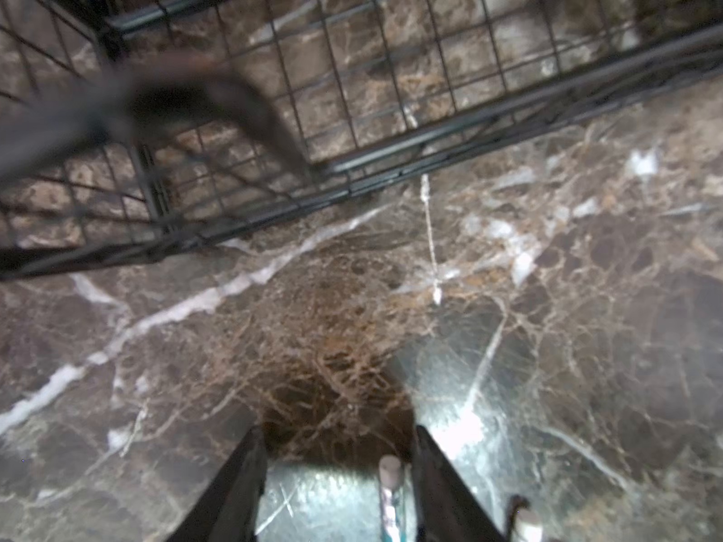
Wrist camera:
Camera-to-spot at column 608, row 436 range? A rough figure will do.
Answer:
Approx. 10 cm.
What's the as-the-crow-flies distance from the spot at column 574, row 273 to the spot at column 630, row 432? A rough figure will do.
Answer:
Approx. 5 cm.
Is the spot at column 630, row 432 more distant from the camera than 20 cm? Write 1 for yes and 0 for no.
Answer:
0
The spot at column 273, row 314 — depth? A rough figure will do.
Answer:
Approx. 9 cm.
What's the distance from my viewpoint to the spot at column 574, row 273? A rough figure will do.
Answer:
Approx. 10 cm.
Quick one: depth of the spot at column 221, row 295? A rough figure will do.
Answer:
Approx. 9 cm.
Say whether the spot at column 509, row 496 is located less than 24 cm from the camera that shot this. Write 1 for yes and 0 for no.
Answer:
1
